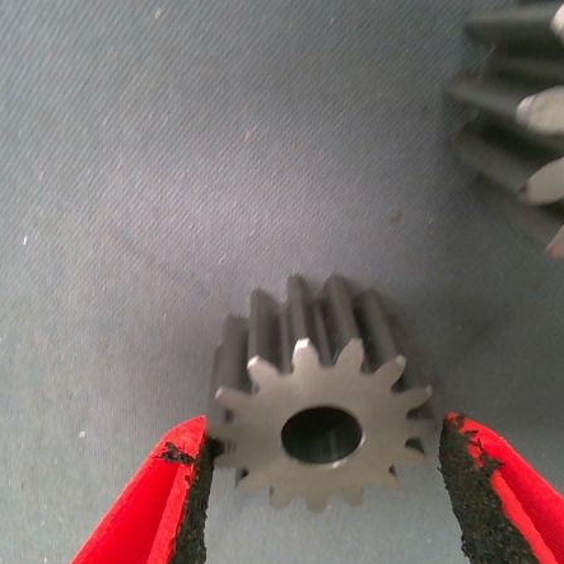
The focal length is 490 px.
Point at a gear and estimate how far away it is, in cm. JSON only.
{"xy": [316, 419], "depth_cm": 9.4}
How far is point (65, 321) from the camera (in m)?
0.10
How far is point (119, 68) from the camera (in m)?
0.08
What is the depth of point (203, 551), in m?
0.08
